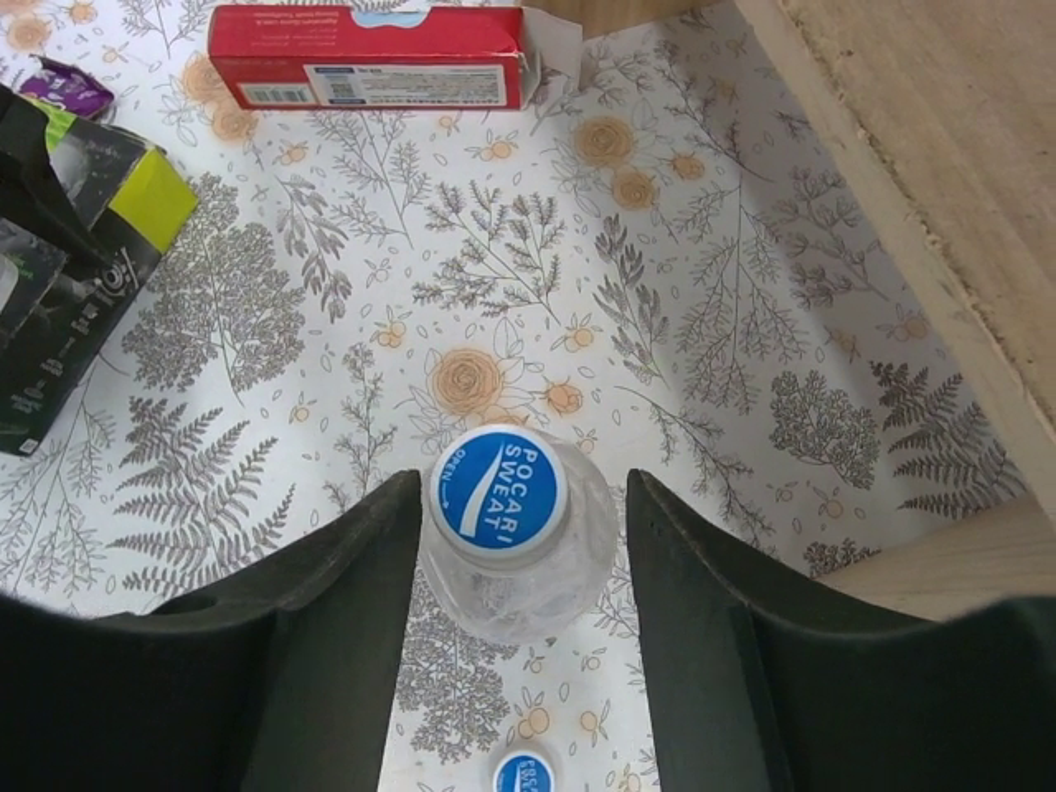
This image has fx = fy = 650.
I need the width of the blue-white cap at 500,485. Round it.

3 cm

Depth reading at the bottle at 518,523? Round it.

13 cm

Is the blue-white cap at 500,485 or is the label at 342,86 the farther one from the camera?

the label

